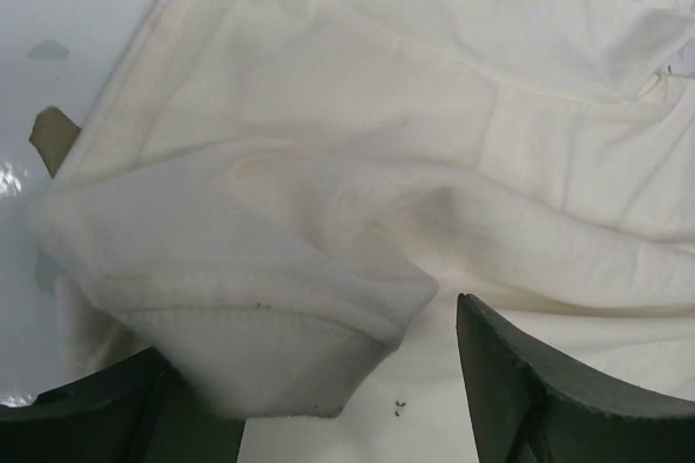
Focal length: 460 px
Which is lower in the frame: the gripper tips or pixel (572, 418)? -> pixel (572, 418)
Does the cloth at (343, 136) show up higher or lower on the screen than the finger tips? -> higher
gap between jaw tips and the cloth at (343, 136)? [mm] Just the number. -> 58
